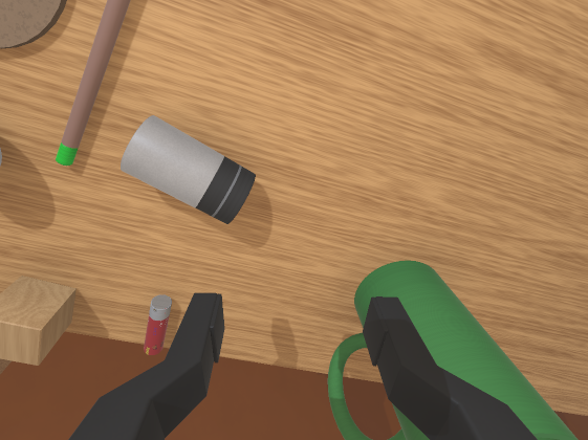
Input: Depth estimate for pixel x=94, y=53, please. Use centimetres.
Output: Around 12.1 cm.
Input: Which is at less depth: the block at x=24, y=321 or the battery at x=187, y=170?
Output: The battery.
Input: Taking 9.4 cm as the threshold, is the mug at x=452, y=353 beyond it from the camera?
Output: Yes.
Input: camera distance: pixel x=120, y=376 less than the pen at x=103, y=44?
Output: No.
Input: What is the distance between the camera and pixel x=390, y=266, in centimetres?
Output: Around 21.1 cm.
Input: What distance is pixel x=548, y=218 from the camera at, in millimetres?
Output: Around 207 mm.
